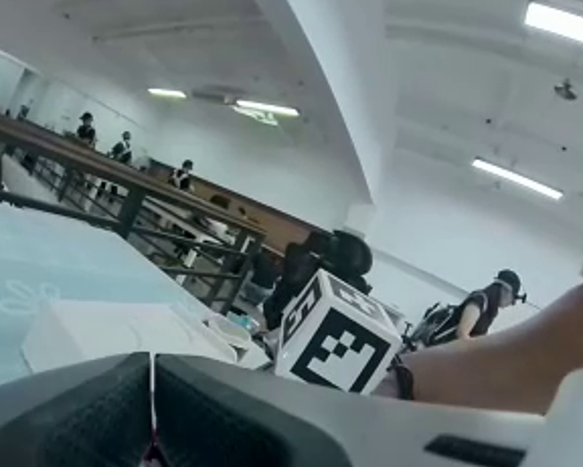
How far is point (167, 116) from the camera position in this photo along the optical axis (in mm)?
5880

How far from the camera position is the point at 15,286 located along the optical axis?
0.337 m

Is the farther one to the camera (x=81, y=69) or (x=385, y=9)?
(x=81, y=69)

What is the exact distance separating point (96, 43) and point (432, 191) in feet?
23.268

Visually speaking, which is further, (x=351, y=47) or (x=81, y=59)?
(x=81, y=59)

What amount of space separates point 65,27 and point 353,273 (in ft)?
22.217

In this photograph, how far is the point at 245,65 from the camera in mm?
4883

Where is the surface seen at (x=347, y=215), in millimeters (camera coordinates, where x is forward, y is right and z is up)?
(5759, 983, 311)

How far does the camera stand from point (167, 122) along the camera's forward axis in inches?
231.61

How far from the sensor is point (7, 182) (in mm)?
3722

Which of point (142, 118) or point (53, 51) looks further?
point (142, 118)

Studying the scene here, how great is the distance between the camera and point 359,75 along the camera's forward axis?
2860 mm

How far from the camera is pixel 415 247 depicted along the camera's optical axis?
554.3 centimetres

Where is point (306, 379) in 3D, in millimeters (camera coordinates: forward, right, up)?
(208, 15, -96)

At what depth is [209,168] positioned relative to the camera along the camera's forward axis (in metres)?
5.871

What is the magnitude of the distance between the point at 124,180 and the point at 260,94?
16.993ft

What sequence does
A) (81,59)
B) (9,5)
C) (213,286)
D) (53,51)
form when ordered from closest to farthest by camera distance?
1. (213,286)
2. (9,5)
3. (53,51)
4. (81,59)

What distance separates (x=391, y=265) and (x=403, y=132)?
2.199m

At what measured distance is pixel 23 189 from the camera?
3.520 meters

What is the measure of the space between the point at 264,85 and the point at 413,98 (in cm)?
259.6

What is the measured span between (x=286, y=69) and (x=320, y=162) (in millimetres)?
1786

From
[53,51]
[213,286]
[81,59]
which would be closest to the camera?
[213,286]

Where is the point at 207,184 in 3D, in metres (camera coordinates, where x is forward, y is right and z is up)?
(5.860, -1.595, 0.956)
